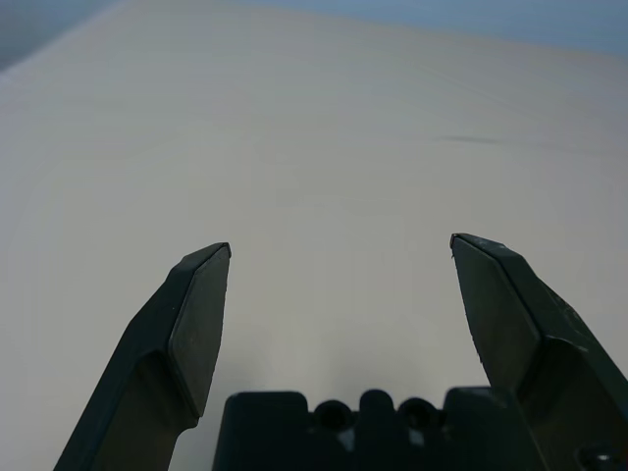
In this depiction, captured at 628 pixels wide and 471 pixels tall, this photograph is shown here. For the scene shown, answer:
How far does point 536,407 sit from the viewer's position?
0.268ft

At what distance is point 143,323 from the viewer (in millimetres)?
82

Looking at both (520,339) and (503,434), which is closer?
(503,434)

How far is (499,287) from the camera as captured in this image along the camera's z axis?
0.09m

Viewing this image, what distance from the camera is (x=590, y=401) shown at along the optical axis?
0.229 feet

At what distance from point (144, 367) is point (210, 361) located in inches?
1.04

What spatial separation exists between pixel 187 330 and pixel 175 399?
0.01 metres

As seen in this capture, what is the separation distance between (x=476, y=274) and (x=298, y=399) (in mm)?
64

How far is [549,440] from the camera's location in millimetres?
79

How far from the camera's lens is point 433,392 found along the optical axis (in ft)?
0.66

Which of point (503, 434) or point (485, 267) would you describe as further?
point (485, 267)

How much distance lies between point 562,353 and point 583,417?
0.037 feet

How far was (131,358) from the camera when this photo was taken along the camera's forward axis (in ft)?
0.24

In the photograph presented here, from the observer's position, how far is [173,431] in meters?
0.09

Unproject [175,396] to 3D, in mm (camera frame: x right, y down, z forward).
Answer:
(-30, 35, 83)

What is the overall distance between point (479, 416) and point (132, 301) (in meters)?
0.20

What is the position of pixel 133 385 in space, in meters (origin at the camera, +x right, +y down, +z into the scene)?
(-0.034, 0.028, 0.072)

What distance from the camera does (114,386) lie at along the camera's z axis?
69 mm

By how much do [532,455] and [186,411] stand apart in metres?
0.07

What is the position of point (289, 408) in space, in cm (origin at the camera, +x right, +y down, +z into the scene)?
(-0.4, 2.9, 6.4)

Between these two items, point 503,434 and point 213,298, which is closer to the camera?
point 503,434
